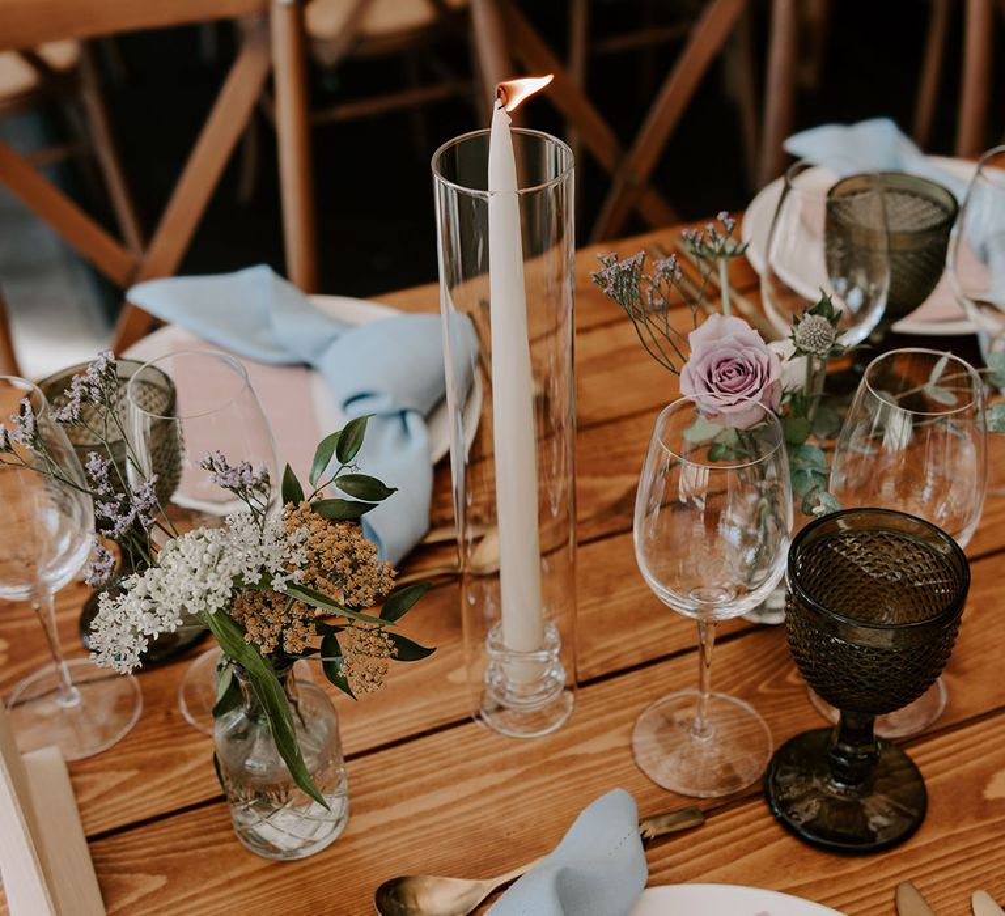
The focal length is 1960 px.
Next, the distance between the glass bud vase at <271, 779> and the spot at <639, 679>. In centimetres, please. 22 centimetres
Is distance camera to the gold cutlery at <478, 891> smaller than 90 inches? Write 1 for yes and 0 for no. 1
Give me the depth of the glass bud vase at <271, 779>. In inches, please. Around 39 inches.
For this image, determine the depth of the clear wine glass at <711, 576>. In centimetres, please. 98 centimetres from the camera.
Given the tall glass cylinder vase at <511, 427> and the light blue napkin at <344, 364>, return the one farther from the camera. The light blue napkin lies farther out.
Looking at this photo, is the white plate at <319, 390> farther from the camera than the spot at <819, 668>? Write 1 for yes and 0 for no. 1
